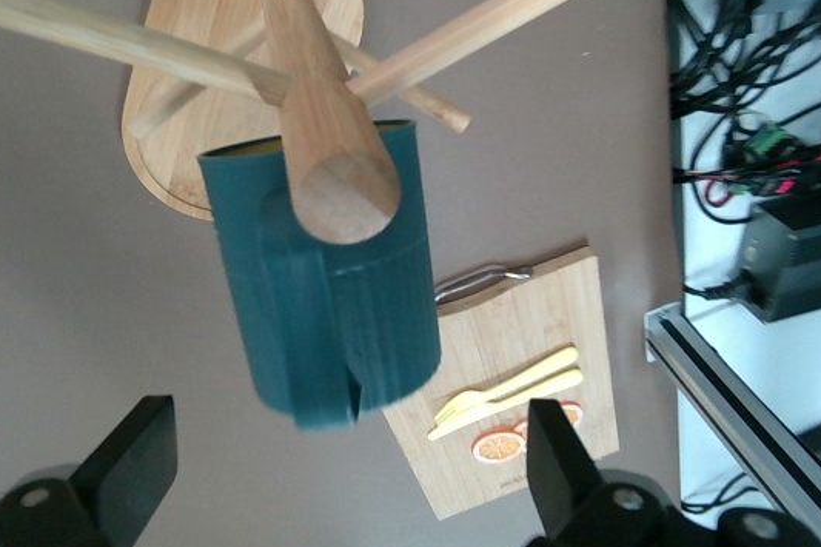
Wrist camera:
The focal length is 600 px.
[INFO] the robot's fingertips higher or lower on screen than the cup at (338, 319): lower
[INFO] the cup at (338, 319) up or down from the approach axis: up
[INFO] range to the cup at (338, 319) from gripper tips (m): 0.03
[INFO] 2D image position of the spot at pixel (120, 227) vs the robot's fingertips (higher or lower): higher
